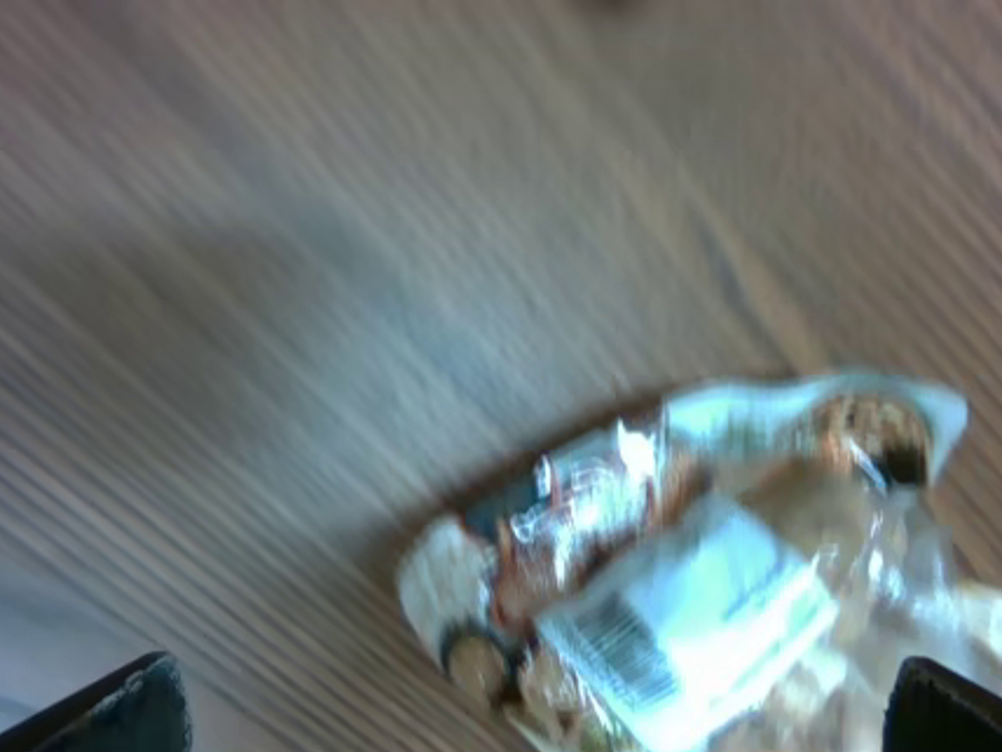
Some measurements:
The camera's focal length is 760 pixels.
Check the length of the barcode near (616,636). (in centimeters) In the real world, the longest dimension of the barcode near (616,636) is about 2.2 cm.
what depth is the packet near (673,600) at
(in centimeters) Seen from the camera, the packet near (673,600) lies at a depth of 15.5 cm.
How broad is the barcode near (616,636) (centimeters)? To fit around the barcode near (616,636), the fingers should spread 1.3 cm.
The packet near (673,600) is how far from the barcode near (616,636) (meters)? The estimated distance from the packet near (673,600) to the barcode near (616,636) is 0.013 m.
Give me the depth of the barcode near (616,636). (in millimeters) Looking through the camera, the barcode near (616,636) is about 155 mm away.
